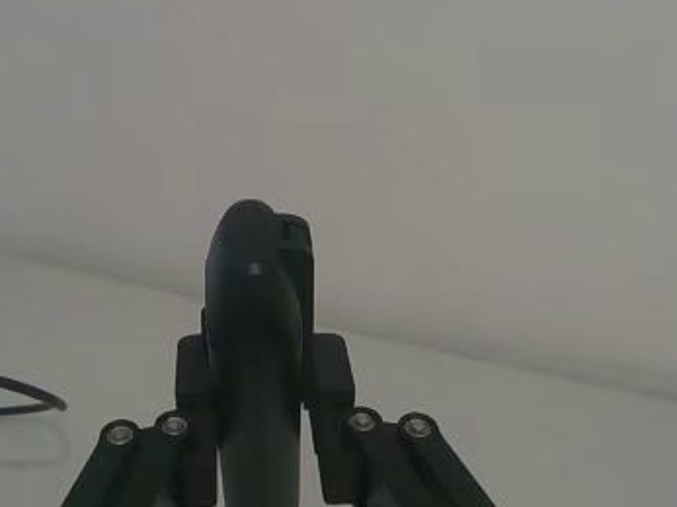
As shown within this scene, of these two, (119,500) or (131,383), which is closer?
(119,500)

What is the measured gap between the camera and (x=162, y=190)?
0.613 metres

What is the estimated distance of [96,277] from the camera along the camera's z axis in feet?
2.100

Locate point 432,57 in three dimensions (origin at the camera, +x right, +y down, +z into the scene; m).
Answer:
(0.059, -0.125, 0.495)

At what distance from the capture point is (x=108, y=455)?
0.440 feet

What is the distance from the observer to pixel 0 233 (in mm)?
707

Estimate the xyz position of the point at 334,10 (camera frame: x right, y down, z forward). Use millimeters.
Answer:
(-3, -162, 508)

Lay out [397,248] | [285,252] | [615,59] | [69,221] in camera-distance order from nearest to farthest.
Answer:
[285,252] < [615,59] < [397,248] < [69,221]

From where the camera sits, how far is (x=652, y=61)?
450 millimetres

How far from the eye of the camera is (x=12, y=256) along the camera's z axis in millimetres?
677

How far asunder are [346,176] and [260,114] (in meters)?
0.078

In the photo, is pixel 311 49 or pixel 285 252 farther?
pixel 311 49

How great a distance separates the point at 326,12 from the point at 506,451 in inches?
11.53

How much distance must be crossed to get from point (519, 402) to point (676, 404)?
0.296ft

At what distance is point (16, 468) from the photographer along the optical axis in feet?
1.301

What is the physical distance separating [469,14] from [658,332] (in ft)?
0.739

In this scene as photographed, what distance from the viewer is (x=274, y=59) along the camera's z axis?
537mm

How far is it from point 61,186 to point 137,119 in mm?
112

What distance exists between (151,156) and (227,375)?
485mm

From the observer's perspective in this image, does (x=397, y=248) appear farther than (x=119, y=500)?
Yes

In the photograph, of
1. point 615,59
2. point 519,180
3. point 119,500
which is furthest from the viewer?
point 519,180

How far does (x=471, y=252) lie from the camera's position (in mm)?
530

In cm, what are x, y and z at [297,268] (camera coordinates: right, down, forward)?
(-0.8, 0.3, 15.3)
